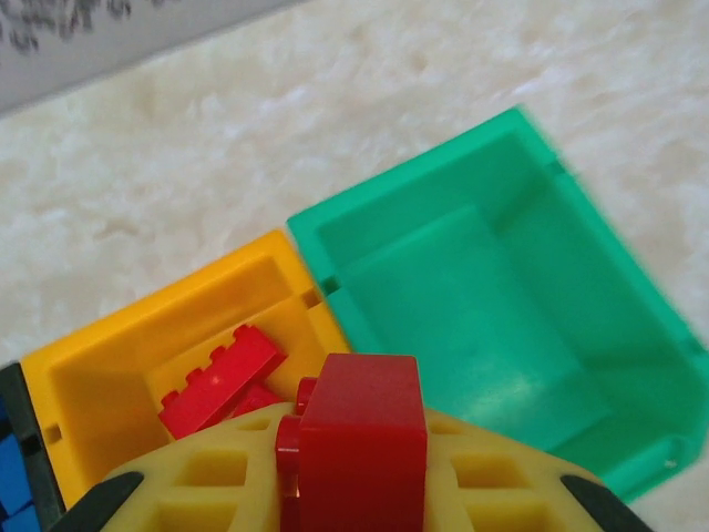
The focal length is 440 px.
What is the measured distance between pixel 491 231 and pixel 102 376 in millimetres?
216

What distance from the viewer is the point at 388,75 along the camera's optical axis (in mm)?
295

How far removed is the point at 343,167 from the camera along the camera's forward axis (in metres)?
0.278

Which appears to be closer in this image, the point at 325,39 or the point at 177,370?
the point at 177,370

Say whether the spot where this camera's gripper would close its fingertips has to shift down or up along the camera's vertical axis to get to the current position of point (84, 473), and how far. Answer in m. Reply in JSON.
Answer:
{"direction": "down", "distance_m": 0.044}

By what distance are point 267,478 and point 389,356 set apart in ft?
0.117

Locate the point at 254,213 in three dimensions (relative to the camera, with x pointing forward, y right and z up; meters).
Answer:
(0.273, -0.058, 0.035)

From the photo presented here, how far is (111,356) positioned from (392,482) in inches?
6.59

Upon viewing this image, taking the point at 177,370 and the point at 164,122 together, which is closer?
the point at 177,370

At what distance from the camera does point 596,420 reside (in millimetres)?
232

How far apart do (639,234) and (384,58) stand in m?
0.199

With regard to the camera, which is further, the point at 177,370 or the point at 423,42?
the point at 423,42

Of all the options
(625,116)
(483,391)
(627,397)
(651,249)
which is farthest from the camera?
(625,116)

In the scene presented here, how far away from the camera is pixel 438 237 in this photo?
0.854ft

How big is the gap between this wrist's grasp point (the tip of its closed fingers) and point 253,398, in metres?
0.140

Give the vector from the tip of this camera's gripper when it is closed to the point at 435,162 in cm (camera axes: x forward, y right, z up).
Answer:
(9.9, 3.8, 8.2)

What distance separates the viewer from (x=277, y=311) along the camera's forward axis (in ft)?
0.823

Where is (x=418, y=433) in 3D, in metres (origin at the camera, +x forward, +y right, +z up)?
(0.062, 0.010, -0.024)

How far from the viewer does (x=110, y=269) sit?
0.872ft

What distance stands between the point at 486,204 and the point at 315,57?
0.160 m

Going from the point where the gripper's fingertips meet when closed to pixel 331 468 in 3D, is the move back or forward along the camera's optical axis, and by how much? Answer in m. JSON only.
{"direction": "back", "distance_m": 0.029}

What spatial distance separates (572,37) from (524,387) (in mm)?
241

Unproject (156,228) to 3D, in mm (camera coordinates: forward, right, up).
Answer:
(272, -119, 26)

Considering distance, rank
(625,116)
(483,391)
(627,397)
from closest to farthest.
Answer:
(627,397) → (483,391) → (625,116)

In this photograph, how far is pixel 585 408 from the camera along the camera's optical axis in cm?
23.4

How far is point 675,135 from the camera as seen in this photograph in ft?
0.910

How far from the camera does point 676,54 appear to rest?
0.292 m
